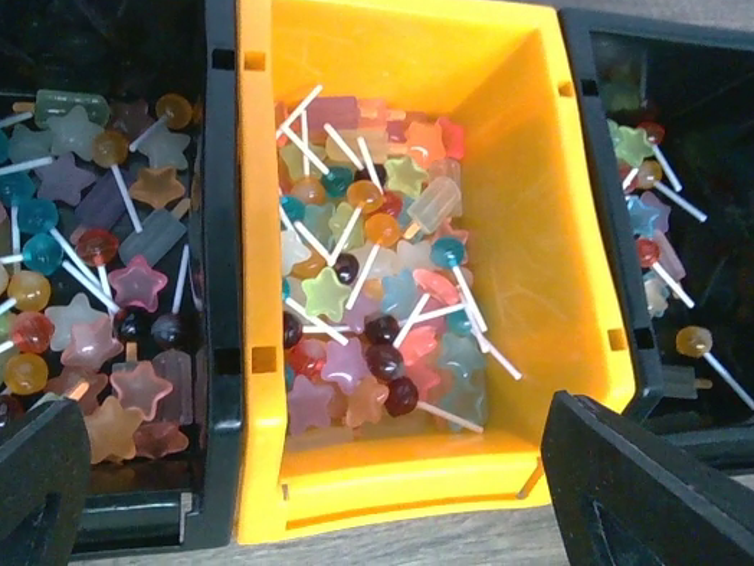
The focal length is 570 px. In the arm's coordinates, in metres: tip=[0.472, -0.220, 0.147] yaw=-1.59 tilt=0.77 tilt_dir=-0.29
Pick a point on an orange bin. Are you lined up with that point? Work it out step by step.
Orange bin: pixel (482, 62)
Going straight down, the gripper lands at: (264, 420)
Gap right in the image ≈ 0.088 m
Gap up in the image ≈ 0.133 m
Image right, in the arm's axes = (cos(yaw), sin(yaw)) = (cos(-1.59), sin(-1.59)) = (-0.019, -1.000)
Image up, in the arm's axes = (-sin(yaw), cos(yaw)) = (1.000, -0.019)
Move = gap right × image right + gap up × image up = 0.088 × (-0.019, -1.000) + 0.133 × (1.000, -0.019) = (0.131, -0.091) m
Target = tip + move = (0.472, -0.220) + (0.131, -0.091) = (0.603, -0.311) m
Distance to move = √(0.131² + (-0.091)²) = 0.160 m
Lined up (within 0.02 m)? 0.160 ≥ 0.02, so no
